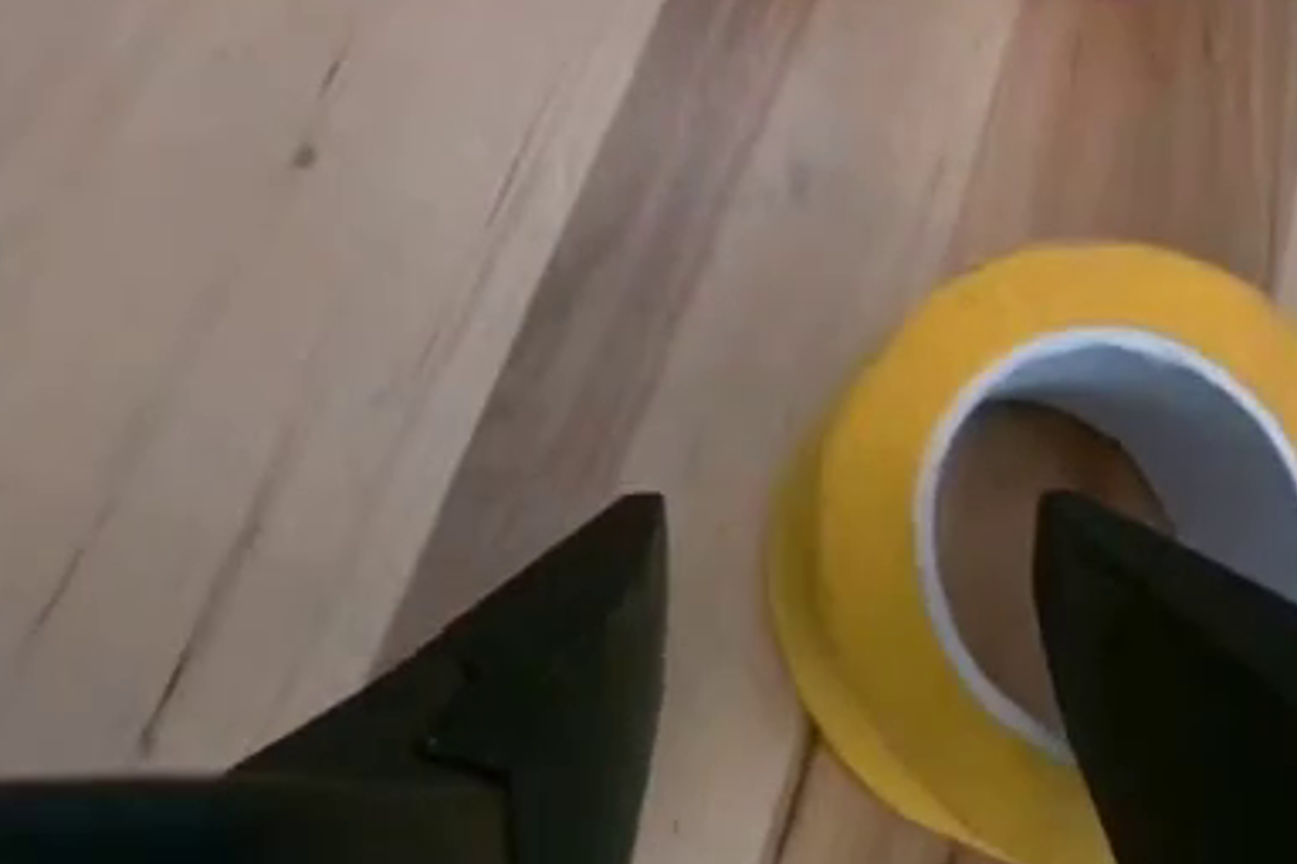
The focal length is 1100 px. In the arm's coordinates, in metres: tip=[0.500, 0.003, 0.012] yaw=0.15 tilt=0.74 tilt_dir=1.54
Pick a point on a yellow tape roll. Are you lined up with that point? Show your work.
Yellow tape roll: pixel (1122, 333)
Where the gripper would land if lowered straight down: (867, 532)
Offset right in the image ~ 0.024 m
Offset up in the image ~ 0.019 m
Image right, in the arm's axes = (cos(yaw), sin(yaw)) = (cos(0.15), sin(0.15)) = (0.989, 0.149)
Image up, in the arm's axes = (-sin(yaw), cos(yaw)) = (-0.149, 0.989)
Move = offset right * image right + offset up * image up = 0.024 * (0.989, 0.149) + 0.019 * (-0.149, 0.989) = (0.021, 0.022) m
Goal = tip + move = (0.500, 0.003) + (0.021, 0.022) = (0.521, 0.025) m
Distance to move = sqrt(0.021**2 + 0.022**2) = 0.030 m
Lined up (within 0.02 m)? 0.030 >= 0.02, so no
